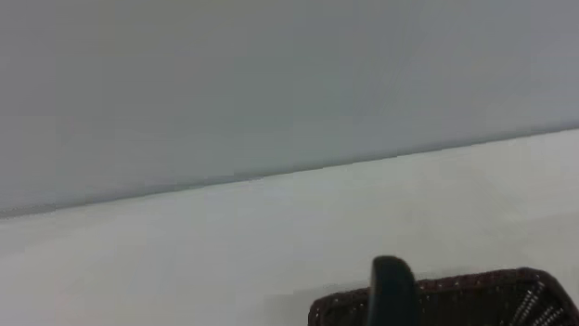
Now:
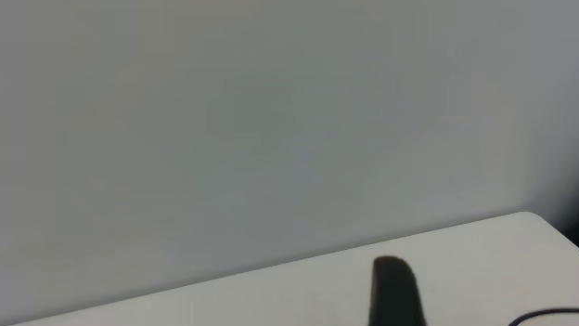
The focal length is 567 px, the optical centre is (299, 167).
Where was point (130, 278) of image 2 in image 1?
[216, 166]
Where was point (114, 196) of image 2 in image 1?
[202, 84]
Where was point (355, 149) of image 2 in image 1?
[473, 43]
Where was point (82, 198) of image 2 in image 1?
[168, 84]
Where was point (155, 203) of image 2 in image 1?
[244, 94]
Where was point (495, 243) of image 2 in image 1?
out of view
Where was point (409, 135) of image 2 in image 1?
[541, 29]
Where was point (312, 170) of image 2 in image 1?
[418, 66]
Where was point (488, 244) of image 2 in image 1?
out of view
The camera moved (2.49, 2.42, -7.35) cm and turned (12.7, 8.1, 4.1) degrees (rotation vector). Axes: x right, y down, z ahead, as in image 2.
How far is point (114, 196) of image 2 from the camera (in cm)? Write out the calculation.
Same point in image 1: (202, 84)
Lens distortion: small
Corrected for the turn = (202, 84) rotated by (-12.7, -8.1, -4.1) degrees = (116, 220)
Parallax in y = 220 - 196 = 24 px
Pixels from centre = 220 - 167 = 53 px
Depth = (focal length * move down - pixels from centre * move ahead) / parallax = (567 * 2.42 - 53 * (-7.35)) / 24 = (1372.14 - (-389.55)) / 24 = 1761.69 / 24 = 73.4 cm
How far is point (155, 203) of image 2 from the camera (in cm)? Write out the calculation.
Same point in image 1: (244, 94)
Lens distortion: small
Corrected for the turn = (244, 94) rotated by (-12.7, -8.1, -4.1) degrees = (161, 227)
Parallax in y = 227 - 203 = 24 px
Pixels from centre = 227 - 167 = 60 px
Depth = (focal length * move down - pixels from centre * move ahead) / parallax = (567 * 2.42 - 60 * (-7.35)) / 24 = (1372.14 - (-441)) / 24 = 1813.14 / 24 = 75.5 cm
